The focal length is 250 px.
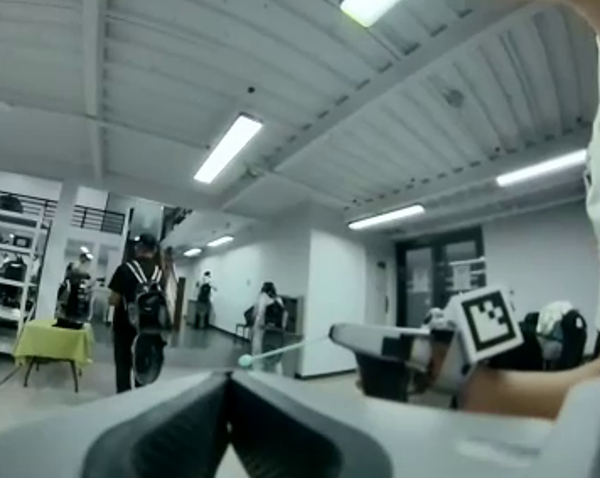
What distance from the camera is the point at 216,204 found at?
4364 mm

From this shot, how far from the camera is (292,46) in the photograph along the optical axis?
1706 mm

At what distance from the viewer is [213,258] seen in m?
6.201

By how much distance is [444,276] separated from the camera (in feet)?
17.025

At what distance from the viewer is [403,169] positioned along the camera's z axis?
3480mm

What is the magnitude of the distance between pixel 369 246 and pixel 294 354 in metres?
2.700

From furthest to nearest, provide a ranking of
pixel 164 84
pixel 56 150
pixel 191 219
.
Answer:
pixel 191 219 → pixel 56 150 → pixel 164 84

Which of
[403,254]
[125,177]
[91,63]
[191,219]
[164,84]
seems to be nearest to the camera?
[91,63]

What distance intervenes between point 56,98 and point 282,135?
2496 mm

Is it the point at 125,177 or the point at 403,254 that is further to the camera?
the point at 403,254

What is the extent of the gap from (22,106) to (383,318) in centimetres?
674.3

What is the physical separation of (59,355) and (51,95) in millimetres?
2734

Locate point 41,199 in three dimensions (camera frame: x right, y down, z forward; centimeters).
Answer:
(-791.3, -142.8, 522.4)

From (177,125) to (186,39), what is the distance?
3.640 feet

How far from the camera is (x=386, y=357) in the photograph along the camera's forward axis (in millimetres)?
270

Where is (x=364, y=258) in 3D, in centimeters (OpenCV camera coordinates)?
(129.9, 37.8, 526.0)

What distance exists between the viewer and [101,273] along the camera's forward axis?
20.448ft

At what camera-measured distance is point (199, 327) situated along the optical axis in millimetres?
5488

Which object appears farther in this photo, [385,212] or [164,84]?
[385,212]

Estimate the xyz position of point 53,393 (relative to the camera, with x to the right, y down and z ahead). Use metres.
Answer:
(-2.262, 1.549, 1.426)

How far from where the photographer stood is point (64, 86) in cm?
152.4

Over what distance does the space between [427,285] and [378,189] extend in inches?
102.51

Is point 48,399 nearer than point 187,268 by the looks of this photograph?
Yes
